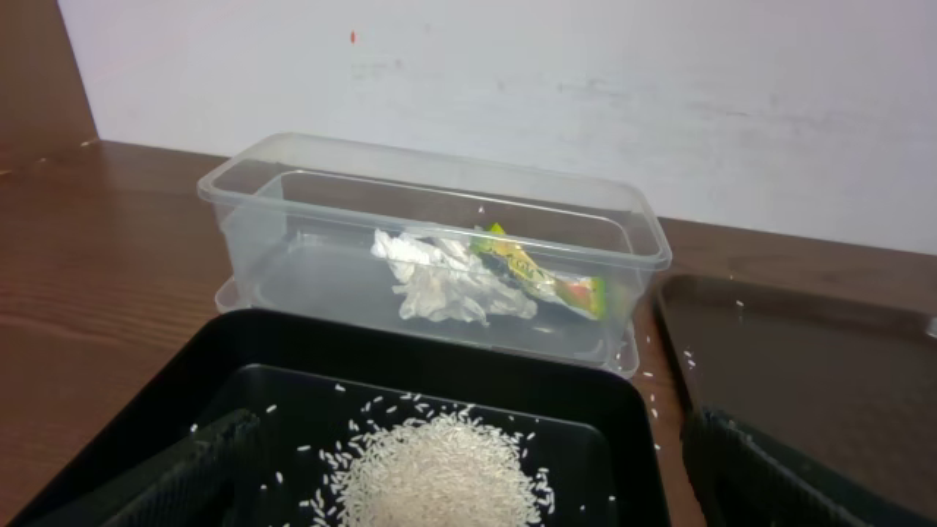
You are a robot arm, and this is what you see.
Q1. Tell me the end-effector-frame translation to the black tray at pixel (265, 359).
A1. Left: 5.5 in; down: 5.0 in; forward: 7.4 in

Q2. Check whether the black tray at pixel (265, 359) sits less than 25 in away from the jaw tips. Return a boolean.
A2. True

